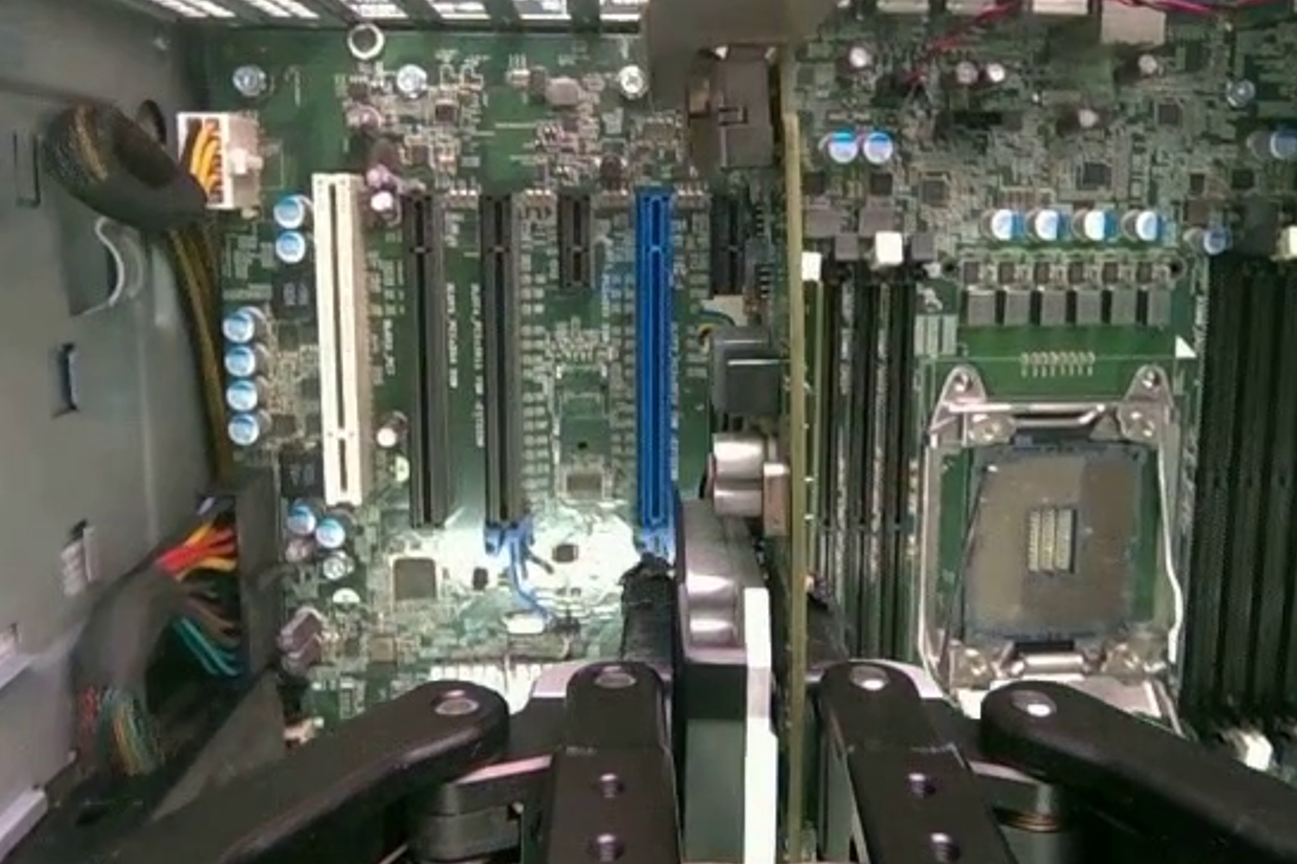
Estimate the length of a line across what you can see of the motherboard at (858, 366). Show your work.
Real span ≈ 27.2 cm
Endpoints: (229, 379), (1205, 360)
Span in pixels = √((1205 - 229)² + (379 - 360)²) = 976 px
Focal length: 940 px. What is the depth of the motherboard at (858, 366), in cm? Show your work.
Depth = focal length · real span / span in pixels = 940 · 27.2 / 976 = 26.2 cm
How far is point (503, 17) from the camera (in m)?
0.235
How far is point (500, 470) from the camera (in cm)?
25.6
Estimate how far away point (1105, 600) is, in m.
0.274
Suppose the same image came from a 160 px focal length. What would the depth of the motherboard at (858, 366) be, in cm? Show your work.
Depth = focal length · real span / span in pixels = 160 · 27.2 / 976 = 4.5 cm
